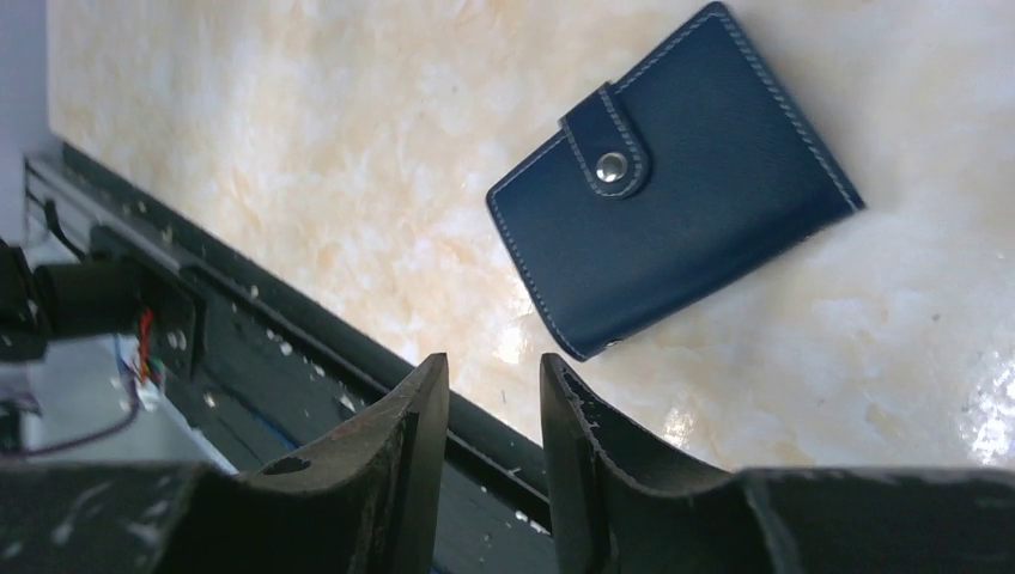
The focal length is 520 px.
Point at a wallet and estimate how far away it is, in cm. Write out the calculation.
Pixel: (685, 178)
Edges: (527, 287), (792, 102)
Span in pixels = √((792 − 527)² + (287 − 102)²) = 323 px
Physical span ≈ 10.3 cm
Distance from the camera = focal length × physical span / span in pixels = 520 × 10.3 / 323 = 16.6 cm
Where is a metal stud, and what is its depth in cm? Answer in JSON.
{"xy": [611, 166], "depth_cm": 17.1}
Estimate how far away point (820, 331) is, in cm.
16.1
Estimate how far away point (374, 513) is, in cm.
6.2
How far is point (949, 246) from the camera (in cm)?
14.1
